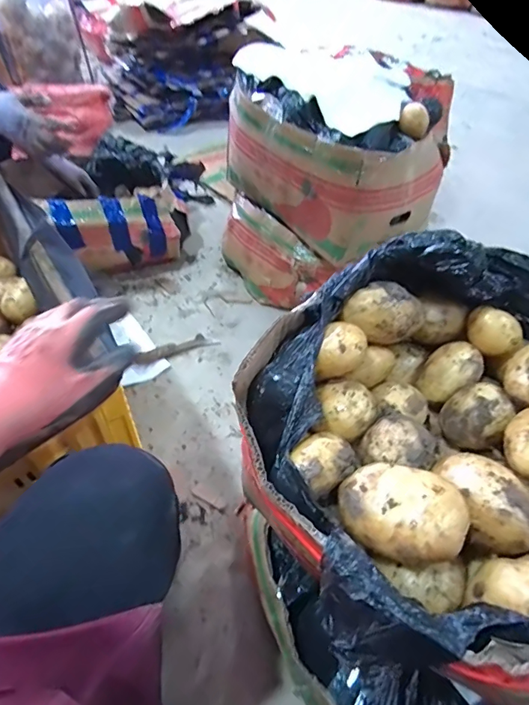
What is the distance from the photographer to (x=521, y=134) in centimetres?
224.8

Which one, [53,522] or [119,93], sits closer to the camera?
[53,522]

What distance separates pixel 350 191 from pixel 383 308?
0.481 metres

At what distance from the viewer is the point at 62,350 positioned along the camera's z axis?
13.78 inches

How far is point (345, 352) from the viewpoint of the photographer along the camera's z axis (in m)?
0.436

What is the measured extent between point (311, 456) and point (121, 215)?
3.280 feet

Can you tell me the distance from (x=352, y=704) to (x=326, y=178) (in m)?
0.817

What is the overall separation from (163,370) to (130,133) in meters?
1.453

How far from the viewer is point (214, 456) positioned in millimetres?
919

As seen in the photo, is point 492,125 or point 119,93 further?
point 492,125

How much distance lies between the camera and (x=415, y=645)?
503mm

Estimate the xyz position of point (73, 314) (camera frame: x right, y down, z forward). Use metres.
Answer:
(-0.164, -0.033, 0.380)

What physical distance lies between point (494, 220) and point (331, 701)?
166.7cm

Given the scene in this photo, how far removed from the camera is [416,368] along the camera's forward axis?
0.537 m

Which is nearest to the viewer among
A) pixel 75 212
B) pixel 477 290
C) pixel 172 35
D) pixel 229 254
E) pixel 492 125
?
pixel 477 290

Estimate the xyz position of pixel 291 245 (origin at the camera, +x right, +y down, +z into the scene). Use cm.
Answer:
(6.7, -26.3, 108.9)

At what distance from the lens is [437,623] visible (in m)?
0.293

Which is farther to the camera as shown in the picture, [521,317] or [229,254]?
[229,254]

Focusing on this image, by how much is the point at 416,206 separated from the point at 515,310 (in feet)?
1.687

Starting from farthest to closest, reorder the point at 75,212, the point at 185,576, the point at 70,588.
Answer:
the point at 75,212 → the point at 185,576 → the point at 70,588

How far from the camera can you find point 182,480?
875mm

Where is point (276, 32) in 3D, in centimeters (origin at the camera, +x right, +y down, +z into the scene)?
(5.5, -150.1, 206.5)

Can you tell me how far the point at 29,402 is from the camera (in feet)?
1.112
